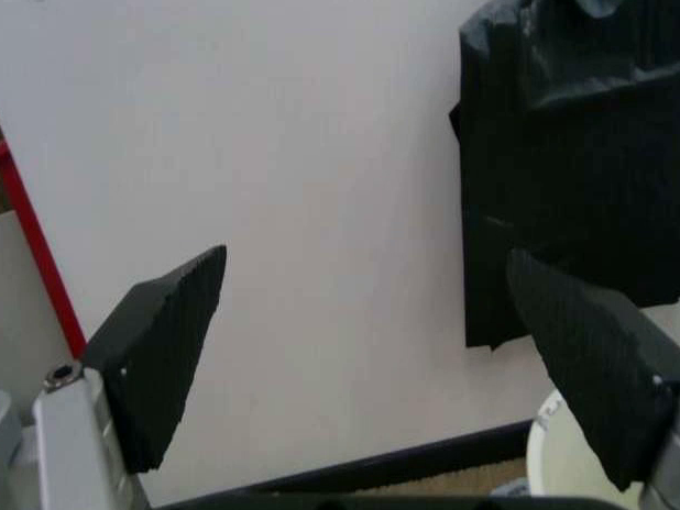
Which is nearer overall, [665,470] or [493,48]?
[665,470]

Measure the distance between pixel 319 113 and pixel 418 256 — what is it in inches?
7.88

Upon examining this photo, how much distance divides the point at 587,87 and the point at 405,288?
0.928 ft

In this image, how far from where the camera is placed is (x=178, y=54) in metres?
0.449

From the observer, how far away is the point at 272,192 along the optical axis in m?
0.489

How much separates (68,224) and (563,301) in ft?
2.002

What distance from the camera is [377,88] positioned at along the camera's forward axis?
0.457 meters

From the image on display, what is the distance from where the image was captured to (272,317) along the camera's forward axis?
1.743ft

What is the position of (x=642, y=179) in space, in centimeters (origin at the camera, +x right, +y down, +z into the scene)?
(36.8, -6.9, 43.4)

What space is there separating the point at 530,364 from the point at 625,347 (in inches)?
20.84

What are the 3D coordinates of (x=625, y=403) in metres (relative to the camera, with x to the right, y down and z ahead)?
(0.061, 0.024, 0.076)

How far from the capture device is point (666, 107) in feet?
1.363

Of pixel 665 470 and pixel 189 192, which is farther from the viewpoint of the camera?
pixel 189 192

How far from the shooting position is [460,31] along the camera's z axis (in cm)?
39.9

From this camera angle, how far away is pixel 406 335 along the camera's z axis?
53.2cm

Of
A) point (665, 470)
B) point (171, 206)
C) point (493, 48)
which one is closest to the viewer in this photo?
point (665, 470)

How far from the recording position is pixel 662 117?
418mm

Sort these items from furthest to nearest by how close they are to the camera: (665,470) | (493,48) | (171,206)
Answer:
1. (171,206)
2. (493,48)
3. (665,470)

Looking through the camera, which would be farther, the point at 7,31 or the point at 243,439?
the point at 243,439

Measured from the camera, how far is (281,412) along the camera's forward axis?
56.9 cm

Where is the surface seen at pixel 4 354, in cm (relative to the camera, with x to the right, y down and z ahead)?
(-69.0, 15.4, 71.9)

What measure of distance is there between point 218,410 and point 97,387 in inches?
21.77

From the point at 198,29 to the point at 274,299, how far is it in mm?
285
